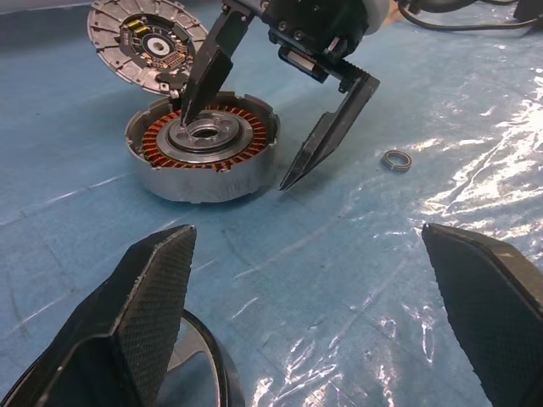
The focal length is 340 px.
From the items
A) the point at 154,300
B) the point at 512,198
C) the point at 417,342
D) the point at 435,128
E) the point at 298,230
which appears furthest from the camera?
the point at 435,128

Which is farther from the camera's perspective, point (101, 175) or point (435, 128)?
point (435, 128)

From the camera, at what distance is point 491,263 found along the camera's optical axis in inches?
2.89

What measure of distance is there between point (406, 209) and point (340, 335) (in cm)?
9.5

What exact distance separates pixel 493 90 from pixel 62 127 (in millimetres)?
395

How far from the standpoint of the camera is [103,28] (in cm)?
22.6

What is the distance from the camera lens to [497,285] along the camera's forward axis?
0.234ft

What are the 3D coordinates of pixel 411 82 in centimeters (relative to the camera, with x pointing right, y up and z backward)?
(14.0, 12.1, -33.1)

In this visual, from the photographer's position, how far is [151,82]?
0.756ft

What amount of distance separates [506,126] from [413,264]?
0.614 ft

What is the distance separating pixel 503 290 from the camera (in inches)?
2.73

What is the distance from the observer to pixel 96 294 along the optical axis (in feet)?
0.219

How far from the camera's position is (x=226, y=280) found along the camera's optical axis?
0.544ft

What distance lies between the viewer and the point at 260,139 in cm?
21.0

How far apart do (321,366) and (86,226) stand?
14.8 cm

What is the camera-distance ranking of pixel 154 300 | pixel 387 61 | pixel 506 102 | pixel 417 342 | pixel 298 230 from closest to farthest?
pixel 154 300 < pixel 417 342 < pixel 298 230 < pixel 506 102 < pixel 387 61

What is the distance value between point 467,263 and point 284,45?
6.50 inches

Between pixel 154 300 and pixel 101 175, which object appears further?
pixel 101 175

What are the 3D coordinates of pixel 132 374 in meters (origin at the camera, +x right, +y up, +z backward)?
(-0.026, -0.032, -0.063)

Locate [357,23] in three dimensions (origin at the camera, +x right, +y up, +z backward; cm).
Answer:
(4.5, 9.5, -17.4)

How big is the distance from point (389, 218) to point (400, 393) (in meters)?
0.097

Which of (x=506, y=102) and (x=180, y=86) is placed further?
(x=506, y=102)

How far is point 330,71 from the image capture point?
194 mm
